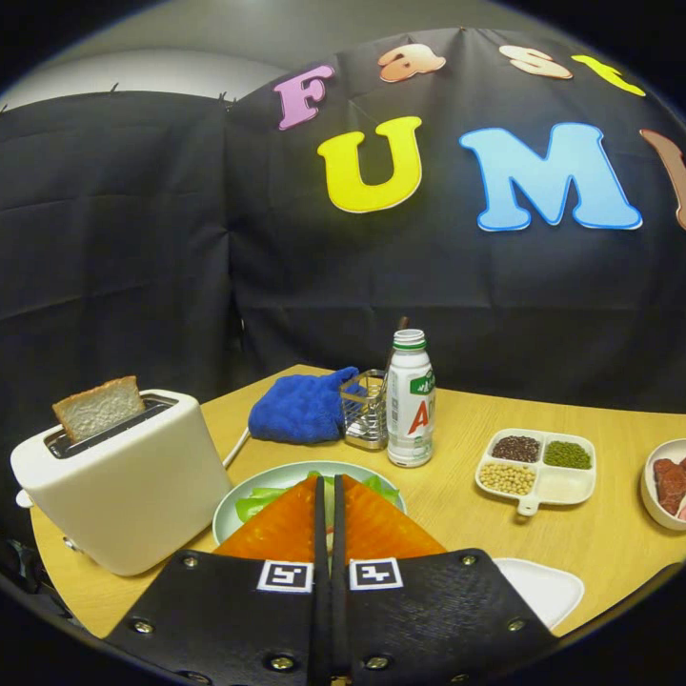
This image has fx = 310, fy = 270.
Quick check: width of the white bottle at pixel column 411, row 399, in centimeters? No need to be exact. 6cm
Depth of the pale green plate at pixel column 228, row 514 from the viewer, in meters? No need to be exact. 0.29m
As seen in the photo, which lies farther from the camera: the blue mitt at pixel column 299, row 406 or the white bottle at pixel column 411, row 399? the blue mitt
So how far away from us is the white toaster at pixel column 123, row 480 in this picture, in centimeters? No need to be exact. 20cm
